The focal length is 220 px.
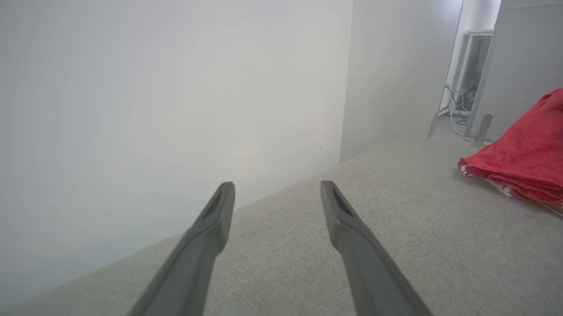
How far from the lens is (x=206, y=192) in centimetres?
45.2

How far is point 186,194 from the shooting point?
0.43 meters
